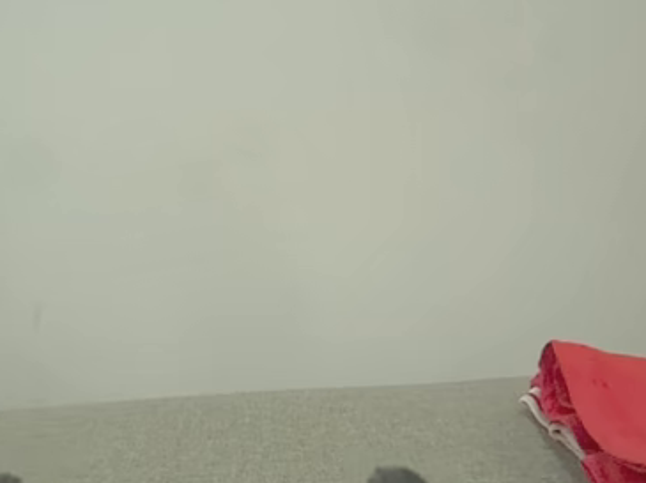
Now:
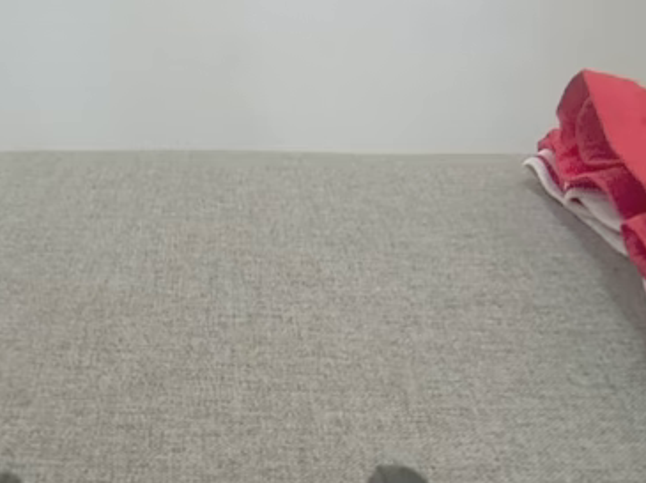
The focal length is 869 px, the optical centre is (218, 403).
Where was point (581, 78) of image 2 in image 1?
[551, 345]
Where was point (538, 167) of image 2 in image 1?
[531, 402]
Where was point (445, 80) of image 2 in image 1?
[464, 309]
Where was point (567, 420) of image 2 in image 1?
out of view
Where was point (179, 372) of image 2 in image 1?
out of view
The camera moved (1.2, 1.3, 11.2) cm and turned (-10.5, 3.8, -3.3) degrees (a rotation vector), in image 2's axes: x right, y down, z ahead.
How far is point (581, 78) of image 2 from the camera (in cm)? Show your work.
Match in image 1: (551, 345)
Lens distortion: small
Corrected for the turn = (551, 345) rotated by (10.5, -3.8, 3.3) degrees = (502, 203)
Parallax in y = 203 − 78 = 125 px
Pixels from centre = 203 − 403 = -200 px
Depth = (focal length × move down − pixels from centre × move ahead) / parallax = (869 × 1.3 − (-200) × 11.2) / 125 = (1129.7 − (-2240)) / 125 = 3369.7 / 125 = 27.0 cm
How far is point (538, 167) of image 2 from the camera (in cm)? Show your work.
Match in image 1: (531, 402)
Lens distortion: small
Corrected for the turn = (531, 402) rotated by (10.5, -3.8, 3.3) degrees = (476, 259)
Parallax in y = 259 − 167 = 92 px
Pixels from centre = 259 − 403 = -144 px
Depth = (focal length × move down − pixels from centre × move ahead) / parallax = (869 × 1.3 − (-144) × 11.2) / 92 = (1129.7 − (-1612.8)) / 92 = 2742.5 / 92 = 29.8 cm
